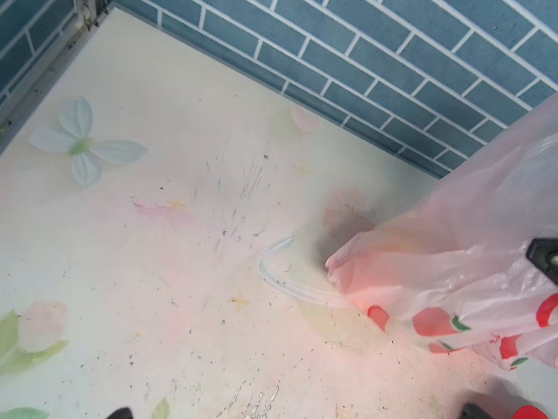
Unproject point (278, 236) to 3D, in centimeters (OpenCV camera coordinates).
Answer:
(0.0, 3.7, 45.1)

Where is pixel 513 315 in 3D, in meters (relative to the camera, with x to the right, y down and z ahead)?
(0.187, 0.079, 0.246)

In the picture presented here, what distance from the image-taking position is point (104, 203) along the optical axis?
390mm

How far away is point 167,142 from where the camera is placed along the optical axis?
1.482 ft

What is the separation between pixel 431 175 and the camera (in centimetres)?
64.6

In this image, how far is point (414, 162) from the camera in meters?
0.653

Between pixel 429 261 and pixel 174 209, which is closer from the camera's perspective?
pixel 429 261

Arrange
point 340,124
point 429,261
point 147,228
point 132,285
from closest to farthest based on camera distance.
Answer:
point 429,261, point 132,285, point 147,228, point 340,124

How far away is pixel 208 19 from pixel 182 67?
0.283 feet

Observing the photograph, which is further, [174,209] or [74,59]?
[74,59]

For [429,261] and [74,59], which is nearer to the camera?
[429,261]

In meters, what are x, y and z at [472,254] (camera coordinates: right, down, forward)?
(0.161, 0.036, 0.261)

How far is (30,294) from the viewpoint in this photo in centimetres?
32.9

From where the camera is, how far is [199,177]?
447mm

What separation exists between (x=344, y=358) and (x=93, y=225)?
0.337 metres

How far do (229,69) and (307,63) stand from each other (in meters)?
0.127

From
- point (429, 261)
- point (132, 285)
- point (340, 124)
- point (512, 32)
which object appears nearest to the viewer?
point (429, 261)

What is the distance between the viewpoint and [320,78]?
561mm

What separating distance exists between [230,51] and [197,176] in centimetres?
23.9

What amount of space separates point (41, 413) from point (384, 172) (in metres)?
0.545

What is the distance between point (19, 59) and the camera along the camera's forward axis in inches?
17.79

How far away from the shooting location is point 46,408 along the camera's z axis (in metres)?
0.295

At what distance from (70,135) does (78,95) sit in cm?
5.9
